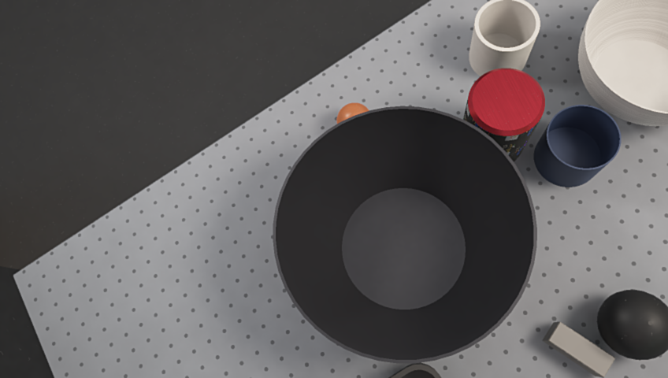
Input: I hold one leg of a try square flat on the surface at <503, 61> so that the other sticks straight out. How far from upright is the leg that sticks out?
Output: ~90 deg
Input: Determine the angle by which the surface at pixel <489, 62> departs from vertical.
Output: ~0 deg
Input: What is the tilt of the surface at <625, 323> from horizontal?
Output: ~36 deg
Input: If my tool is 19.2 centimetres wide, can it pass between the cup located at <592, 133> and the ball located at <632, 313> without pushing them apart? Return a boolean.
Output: false
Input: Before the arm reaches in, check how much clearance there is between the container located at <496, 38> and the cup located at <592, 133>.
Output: ~8.1 centimetres
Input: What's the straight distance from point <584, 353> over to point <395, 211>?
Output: ~24.1 centimetres
